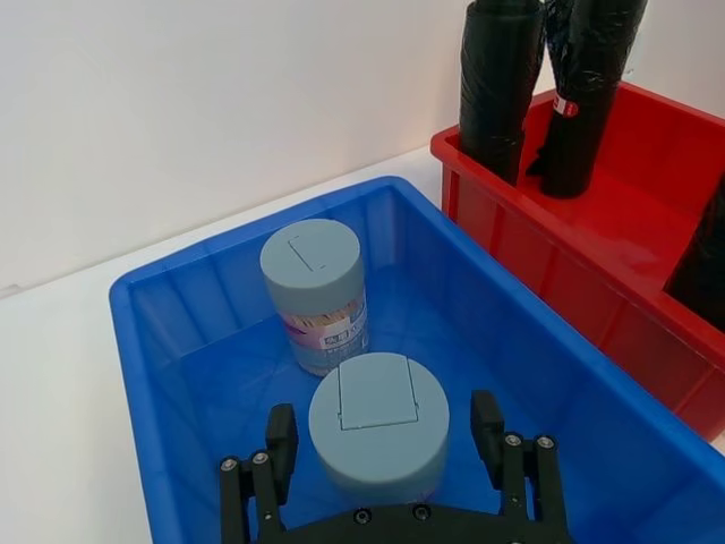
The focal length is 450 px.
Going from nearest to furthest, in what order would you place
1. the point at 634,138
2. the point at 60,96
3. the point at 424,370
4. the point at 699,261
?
the point at 424,370 < the point at 699,261 < the point at 60,96 < the point at 634,138

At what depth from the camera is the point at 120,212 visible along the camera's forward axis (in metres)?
0.327

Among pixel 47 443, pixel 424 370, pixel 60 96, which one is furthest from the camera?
pixel 60 96

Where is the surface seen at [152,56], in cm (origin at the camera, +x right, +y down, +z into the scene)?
(-13.3, -13.2, 27.8)

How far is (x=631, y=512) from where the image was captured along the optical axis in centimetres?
18.4

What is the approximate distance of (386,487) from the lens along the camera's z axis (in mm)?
134

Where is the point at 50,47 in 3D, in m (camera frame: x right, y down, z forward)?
(-0.178, -0.124, 0.251)

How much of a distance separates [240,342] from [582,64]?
28.1cm

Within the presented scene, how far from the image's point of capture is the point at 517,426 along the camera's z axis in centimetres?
22.8

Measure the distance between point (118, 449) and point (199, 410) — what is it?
4.8 cm

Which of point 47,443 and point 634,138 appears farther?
point 634,138

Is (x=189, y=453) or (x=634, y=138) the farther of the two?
(x=634, y=138)

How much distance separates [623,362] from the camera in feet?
0.766

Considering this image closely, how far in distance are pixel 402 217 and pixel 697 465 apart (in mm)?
181

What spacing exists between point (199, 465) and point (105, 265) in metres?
0.206

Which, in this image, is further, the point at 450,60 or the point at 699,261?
the point at 450,60

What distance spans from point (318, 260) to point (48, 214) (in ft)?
0.722

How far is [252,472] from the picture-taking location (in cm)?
15.4

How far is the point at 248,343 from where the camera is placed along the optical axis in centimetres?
27.3

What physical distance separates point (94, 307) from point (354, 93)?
0.830 feet

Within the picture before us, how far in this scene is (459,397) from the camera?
0.245 meters

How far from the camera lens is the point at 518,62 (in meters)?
0.240

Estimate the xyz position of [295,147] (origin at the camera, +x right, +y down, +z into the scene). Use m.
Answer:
(-0.057, -0.097, 0.367)
